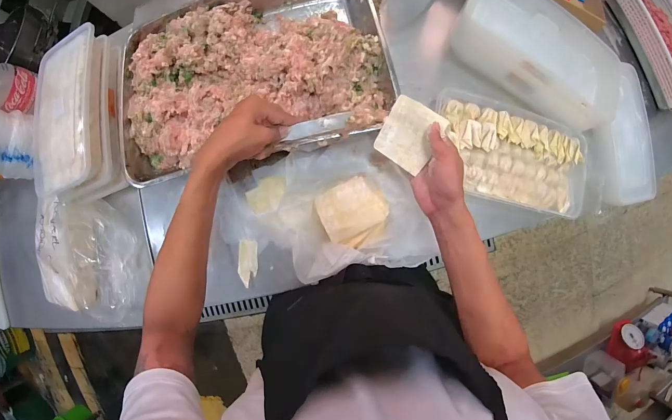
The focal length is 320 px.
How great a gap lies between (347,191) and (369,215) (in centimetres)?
4.9

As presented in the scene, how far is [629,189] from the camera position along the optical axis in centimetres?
46.8

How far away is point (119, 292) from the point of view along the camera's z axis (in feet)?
1.557

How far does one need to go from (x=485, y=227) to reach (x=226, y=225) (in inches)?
18.38

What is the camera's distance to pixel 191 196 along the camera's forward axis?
33.3 centimetres

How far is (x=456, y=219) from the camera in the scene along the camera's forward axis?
366 mm

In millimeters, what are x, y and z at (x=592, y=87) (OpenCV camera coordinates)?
(497, -240, 436)

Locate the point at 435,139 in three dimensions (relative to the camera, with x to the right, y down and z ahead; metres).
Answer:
(0.121, -0.086, 0.371)

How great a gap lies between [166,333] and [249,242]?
0.240m

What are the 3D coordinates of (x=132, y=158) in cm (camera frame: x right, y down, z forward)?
(-37.1, -9.1, 48.9)

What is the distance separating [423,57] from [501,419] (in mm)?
579

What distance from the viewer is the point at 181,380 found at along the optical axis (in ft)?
0.806

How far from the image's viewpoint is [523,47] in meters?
0.452

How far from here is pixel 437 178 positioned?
364 mm

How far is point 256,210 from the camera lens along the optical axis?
51.7 cm

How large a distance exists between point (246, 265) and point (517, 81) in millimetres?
566

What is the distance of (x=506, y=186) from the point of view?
49.1cm

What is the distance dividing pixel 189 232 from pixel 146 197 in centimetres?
29.8
